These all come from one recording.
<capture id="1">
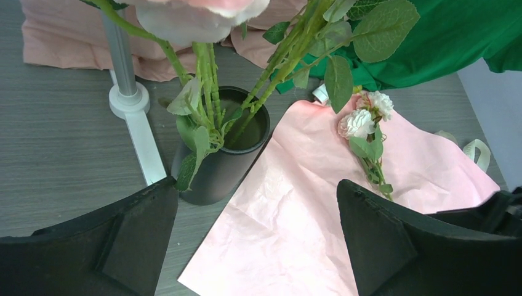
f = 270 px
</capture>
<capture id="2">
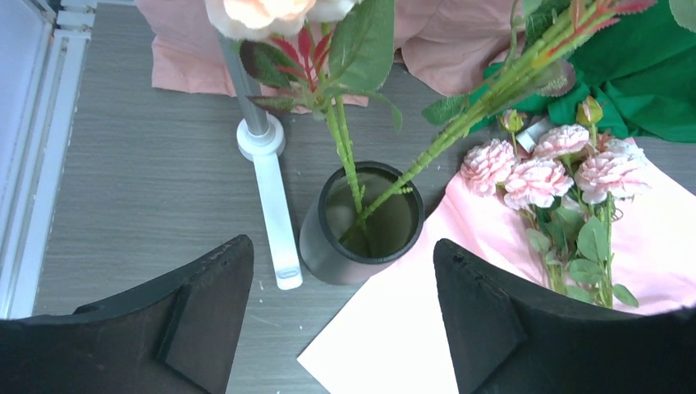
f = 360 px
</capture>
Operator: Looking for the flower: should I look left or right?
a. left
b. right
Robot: b
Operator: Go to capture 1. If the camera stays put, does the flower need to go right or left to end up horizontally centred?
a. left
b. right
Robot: a
